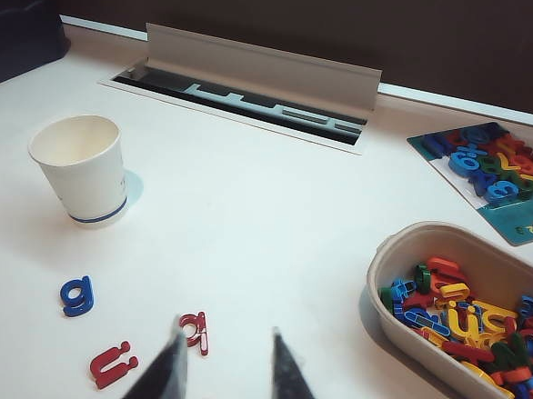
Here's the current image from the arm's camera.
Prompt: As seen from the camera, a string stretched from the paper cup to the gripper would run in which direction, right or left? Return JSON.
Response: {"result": "right"}

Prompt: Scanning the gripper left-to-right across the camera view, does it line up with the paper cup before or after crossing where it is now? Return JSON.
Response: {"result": "before"}

